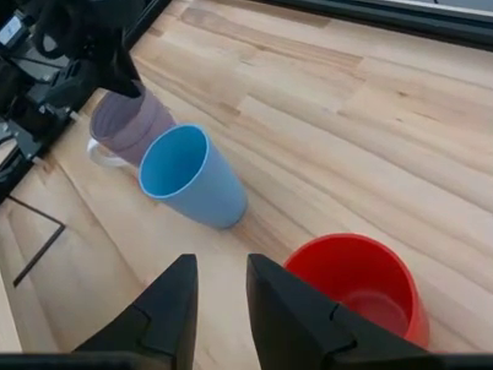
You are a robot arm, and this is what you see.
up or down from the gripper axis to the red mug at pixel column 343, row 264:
Down.
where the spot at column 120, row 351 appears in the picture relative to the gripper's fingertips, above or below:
Below.
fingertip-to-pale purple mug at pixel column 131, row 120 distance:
35 cm.
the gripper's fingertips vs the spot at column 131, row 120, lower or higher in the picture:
Lower.
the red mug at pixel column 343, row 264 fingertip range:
20 cm.
